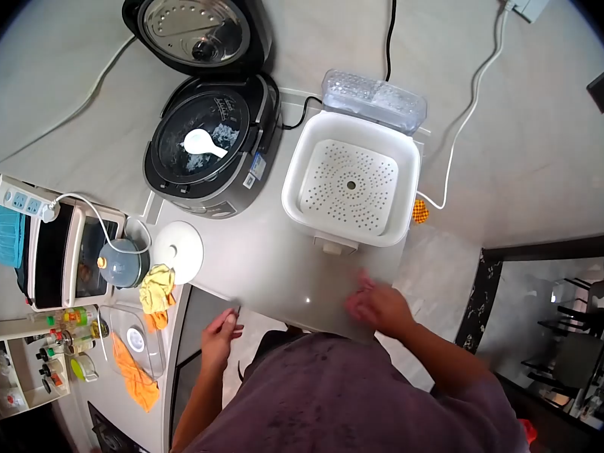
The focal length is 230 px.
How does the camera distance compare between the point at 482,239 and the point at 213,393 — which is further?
the point at 482,239

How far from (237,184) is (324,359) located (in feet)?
1.139

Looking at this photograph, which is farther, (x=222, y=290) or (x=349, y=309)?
(x=222, y=290)

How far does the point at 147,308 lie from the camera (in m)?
0.501

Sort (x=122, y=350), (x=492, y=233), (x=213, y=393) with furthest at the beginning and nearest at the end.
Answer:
(x=492, y=233)
(x=122, y=350)
(x=213, y=393)

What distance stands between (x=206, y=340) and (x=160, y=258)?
0.973ft

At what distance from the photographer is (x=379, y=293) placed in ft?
1.501

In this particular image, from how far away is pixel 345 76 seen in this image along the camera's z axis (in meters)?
0.384

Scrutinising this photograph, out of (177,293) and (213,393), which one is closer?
(213,393)

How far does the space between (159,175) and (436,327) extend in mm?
1598

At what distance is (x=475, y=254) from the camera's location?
125.7 cm

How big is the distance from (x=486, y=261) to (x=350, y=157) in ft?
4.792

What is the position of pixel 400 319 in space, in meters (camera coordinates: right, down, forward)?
(0.200, 0.184, 0.411)

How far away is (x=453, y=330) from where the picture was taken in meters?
1.186

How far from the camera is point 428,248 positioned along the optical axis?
4.233ft

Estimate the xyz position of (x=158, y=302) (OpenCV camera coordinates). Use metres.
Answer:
(-0.389, 0.203, 0.517)

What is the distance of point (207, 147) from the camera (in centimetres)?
51.8

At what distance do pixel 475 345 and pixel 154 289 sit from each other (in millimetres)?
1878

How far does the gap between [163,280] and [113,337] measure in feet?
1.163

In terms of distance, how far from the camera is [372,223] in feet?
1.566

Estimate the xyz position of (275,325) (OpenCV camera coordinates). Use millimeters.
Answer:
(-154, 573, 1262)

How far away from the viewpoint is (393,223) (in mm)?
452

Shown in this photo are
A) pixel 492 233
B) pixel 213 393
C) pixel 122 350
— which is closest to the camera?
pixel 213 393
